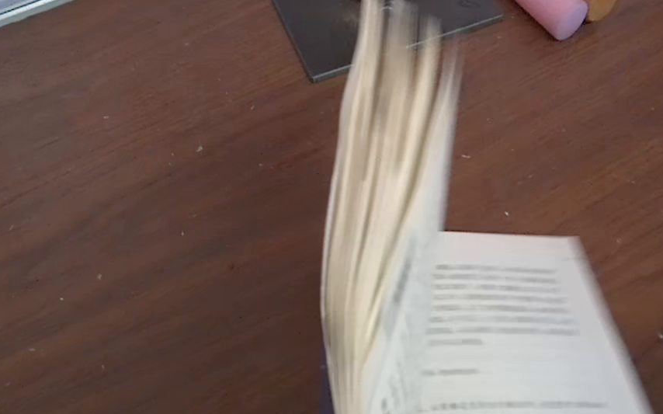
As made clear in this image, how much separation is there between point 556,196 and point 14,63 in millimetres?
364

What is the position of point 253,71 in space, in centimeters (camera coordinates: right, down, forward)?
(-5.1, -8.2, 35.1)

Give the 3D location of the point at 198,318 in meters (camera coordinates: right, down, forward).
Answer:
(-0.067, 0.054, 0.268)

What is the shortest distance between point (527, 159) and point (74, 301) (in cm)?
26.1

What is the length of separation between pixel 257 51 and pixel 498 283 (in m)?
0.214

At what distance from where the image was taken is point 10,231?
303 millimetres

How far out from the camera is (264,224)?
0.959 ft

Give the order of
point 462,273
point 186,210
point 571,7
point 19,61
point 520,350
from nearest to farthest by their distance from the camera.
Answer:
point 520,350, point 462,273, point 186,210, point 571,7, point 19,61

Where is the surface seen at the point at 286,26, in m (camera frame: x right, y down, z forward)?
(-0.030, -0.115, 0.367)

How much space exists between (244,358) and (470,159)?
0.164 meters

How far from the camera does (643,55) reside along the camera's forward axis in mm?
338

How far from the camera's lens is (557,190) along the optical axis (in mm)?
290

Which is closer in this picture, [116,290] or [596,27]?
[116,290]

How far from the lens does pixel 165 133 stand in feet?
1.084

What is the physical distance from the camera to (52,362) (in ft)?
0.864

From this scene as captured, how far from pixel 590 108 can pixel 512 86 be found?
0.159 ft

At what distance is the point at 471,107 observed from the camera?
323mm

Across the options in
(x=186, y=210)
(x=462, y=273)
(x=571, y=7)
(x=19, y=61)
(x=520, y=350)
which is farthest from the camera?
(x=19, y=61)

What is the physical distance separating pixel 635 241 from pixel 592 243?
23mm

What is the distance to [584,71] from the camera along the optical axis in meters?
0.334

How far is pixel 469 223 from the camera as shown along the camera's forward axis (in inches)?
11.16

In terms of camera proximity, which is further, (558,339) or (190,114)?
(190,114)

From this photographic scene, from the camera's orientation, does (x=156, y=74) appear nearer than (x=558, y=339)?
No
